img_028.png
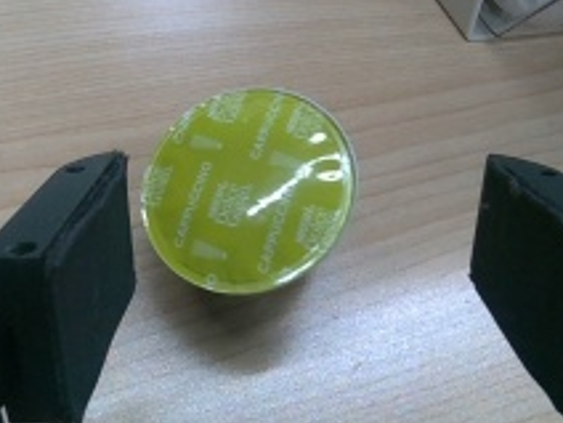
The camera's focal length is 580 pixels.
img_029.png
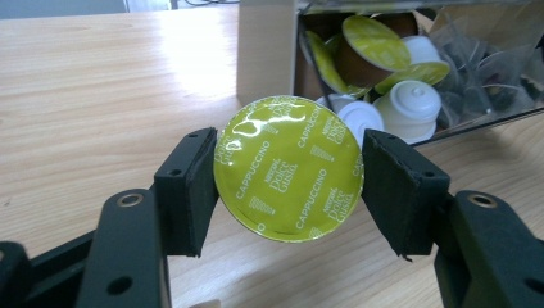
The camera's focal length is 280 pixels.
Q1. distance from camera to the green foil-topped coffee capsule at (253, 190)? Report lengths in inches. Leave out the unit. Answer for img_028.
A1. 5.3

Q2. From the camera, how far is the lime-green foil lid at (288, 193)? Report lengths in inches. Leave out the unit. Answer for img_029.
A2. 3.3

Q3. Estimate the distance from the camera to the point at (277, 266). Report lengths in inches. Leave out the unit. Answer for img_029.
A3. 7.3

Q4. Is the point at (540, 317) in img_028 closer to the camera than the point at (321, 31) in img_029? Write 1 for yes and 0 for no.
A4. 1

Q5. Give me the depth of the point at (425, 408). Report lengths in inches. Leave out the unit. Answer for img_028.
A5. 5.9

